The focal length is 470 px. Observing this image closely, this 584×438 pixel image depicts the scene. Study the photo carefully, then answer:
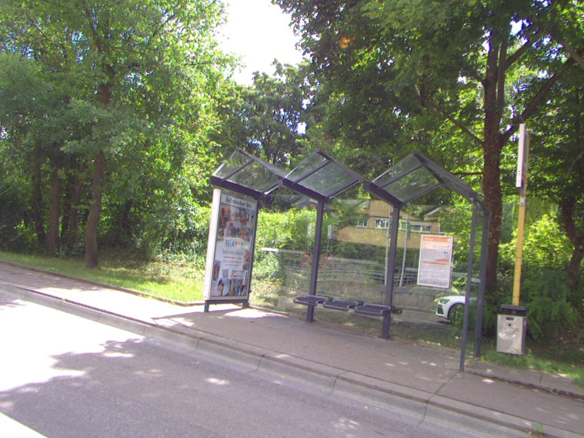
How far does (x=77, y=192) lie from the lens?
17.0 metres

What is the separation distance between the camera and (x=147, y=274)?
14.4 metres

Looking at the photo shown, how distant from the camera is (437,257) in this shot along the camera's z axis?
804 centimetres

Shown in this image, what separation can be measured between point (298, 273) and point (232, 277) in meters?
5.07

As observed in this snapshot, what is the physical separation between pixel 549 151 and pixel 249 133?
2268 cm

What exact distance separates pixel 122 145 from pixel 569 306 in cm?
973

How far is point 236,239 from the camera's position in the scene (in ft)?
30.4

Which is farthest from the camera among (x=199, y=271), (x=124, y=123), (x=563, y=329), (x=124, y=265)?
(x=124, y=265)

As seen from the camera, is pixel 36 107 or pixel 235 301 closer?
pixel 235 301

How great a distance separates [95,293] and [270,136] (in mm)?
23684

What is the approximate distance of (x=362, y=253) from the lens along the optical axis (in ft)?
47.0

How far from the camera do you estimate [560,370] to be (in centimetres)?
695

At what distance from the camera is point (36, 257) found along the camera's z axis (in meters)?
14.8

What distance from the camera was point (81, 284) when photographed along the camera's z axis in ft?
33.4

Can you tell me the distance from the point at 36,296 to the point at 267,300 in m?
5.67

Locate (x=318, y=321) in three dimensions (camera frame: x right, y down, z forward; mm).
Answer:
(560, 2120, 10038)

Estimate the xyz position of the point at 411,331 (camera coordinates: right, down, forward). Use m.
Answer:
(2.55, 2.32, 10.01)

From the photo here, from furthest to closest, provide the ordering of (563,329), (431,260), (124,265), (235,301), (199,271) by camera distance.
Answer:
(124,265) > (199,271) > (563,329) > (235,301) > (431,260)

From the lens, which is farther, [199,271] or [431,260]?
[199,271]

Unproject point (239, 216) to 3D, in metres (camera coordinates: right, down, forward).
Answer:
(-1.04, -0.03, 9.29)

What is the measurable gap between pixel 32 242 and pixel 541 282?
16374 millimetres

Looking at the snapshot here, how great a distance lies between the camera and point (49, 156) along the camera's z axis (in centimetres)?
1632

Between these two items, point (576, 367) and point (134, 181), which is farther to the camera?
point (134, 181)
